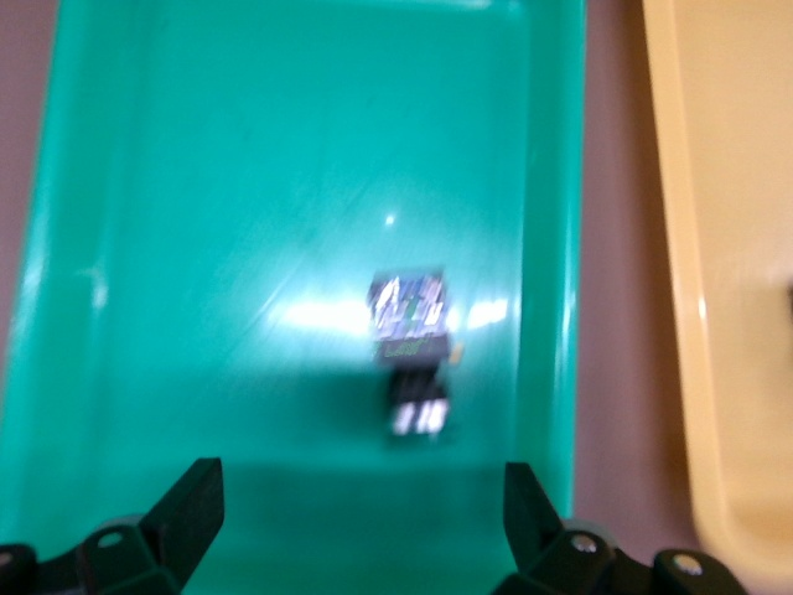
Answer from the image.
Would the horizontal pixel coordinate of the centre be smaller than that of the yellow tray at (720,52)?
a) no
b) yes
b
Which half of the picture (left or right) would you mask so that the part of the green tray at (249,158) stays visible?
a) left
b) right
b
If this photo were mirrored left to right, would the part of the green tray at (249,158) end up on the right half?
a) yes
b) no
a
